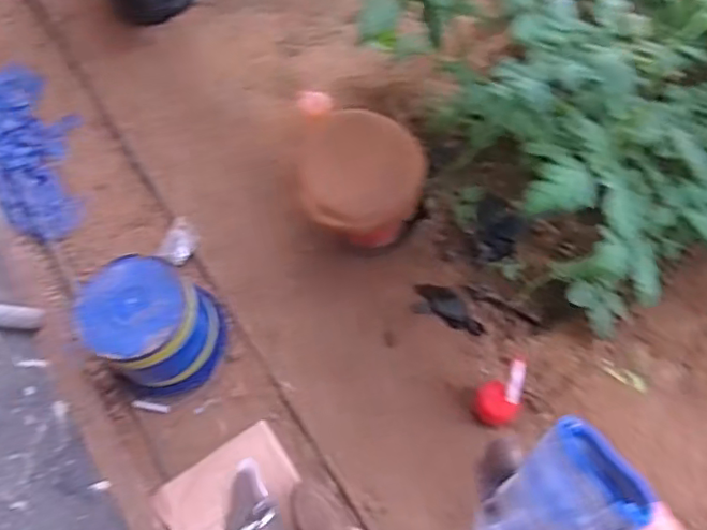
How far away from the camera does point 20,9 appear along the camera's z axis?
195.6cm

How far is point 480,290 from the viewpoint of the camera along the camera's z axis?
1469 millimetres

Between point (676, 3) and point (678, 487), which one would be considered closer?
point (676, 3)

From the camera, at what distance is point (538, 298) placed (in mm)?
1440

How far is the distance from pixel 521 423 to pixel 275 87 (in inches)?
43.83

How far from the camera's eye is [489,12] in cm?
127.3

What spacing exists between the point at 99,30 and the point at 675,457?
1.890 meters

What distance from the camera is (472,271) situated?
1.485 m

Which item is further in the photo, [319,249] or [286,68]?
[286,68]

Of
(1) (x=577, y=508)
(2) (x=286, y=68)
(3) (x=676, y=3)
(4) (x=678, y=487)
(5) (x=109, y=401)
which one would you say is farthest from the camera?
(2) (x=286, y=68)

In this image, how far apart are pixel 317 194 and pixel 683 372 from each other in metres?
0.892

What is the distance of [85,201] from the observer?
5.523 feet

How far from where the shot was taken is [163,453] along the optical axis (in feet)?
4.549

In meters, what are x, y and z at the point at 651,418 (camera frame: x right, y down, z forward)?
(0.636, 0.328, 1.348)

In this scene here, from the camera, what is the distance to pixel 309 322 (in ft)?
4.851

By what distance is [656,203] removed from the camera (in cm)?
99.2

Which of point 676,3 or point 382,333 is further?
point 382,333

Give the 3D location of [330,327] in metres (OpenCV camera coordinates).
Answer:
(-0.051, 0.144, 1.468)

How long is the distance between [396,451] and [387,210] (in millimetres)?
509

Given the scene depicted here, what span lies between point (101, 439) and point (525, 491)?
1250 millimetres

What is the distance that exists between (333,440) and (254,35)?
45.02 inches

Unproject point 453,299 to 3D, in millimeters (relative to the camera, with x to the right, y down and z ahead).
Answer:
(229, 80, 1461)

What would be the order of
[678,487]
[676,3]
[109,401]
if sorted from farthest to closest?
[109,401] → [678,487] → [676,3]
